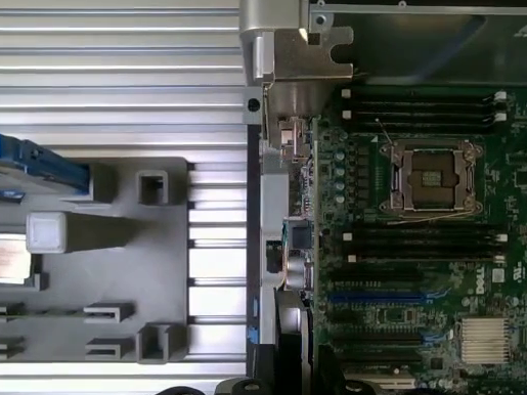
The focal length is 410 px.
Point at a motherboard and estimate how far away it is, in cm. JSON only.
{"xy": [439, 190], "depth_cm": 39.1}
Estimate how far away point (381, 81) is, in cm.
38.8
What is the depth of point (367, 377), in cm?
38.8
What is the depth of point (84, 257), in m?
0.408
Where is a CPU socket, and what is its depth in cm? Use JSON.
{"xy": [432, 172], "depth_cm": 39.2}
